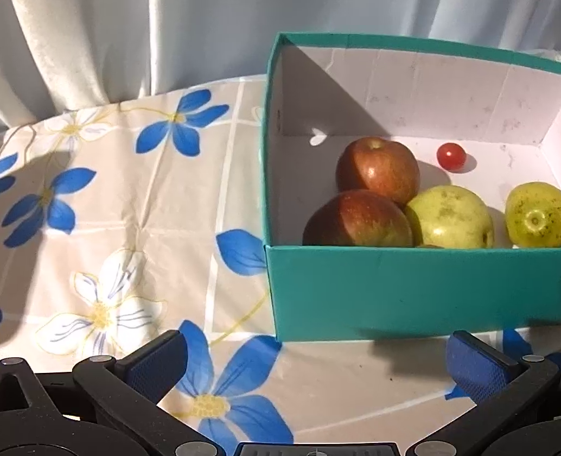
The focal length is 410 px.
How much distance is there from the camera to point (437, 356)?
0.245 meters

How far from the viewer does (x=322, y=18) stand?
16.51 inches

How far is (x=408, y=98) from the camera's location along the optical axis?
33.8 centimetres

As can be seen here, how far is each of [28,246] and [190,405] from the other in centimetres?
20.7

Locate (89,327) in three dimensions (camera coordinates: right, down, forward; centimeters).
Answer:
(-14.0, 7.0, 26.5)

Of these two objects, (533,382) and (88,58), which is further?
(88,58)

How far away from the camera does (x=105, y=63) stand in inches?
15.10

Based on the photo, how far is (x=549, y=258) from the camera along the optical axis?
169 millimetres

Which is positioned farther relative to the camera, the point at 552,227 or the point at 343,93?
the point at 343,93

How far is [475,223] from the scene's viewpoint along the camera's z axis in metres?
0.240

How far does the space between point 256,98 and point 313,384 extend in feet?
0.962

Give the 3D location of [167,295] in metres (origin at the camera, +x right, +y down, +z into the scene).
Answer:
(-0.081, 0.047, 0.280)

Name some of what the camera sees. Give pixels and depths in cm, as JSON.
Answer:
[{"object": "flowered counter", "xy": [97, 214], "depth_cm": 32.6}]

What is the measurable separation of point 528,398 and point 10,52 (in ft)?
1.662

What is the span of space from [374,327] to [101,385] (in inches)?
7.24

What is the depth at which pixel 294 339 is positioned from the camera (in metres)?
0.253

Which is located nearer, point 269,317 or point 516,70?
point 269,317

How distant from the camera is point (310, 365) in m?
0.247
